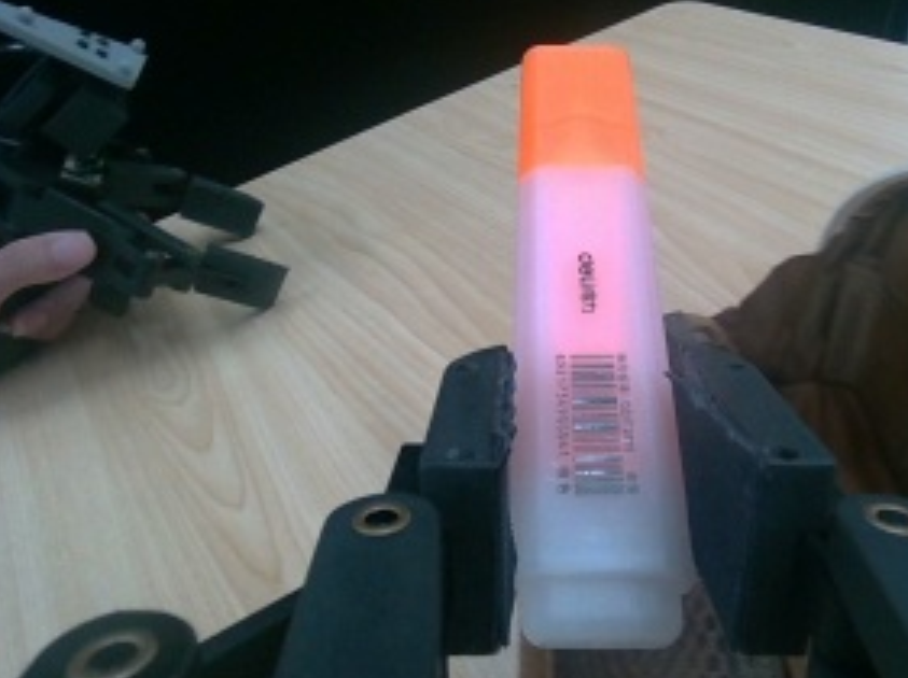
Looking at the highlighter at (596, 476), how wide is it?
2.0 cm

